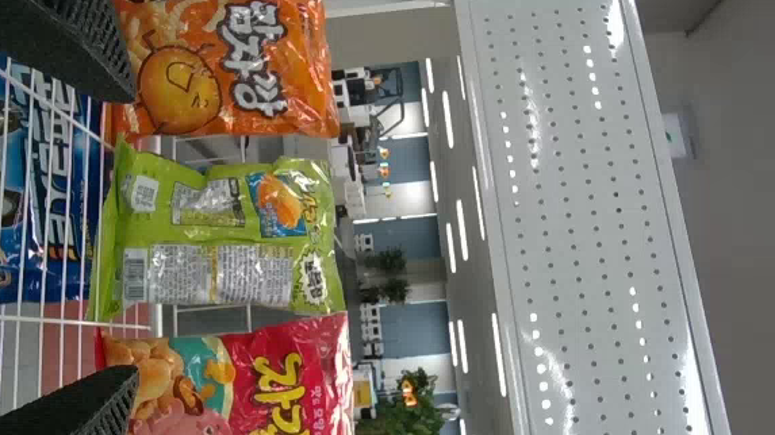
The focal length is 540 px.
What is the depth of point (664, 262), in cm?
48.6
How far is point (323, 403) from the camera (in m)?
0.467
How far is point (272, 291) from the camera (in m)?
0.483
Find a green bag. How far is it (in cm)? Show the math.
Position in the image: (231, 234)
Endpoints: (100, 232), (334, 223)
Apparent size = sqrt((334 - 100)^2 + (232 - 223)^2) = 234 px
Real size: about 20.9 cm
Distance from the camera = focal length * real size / apparent size = 540 * 20.9 / 234 = 48.2 cm
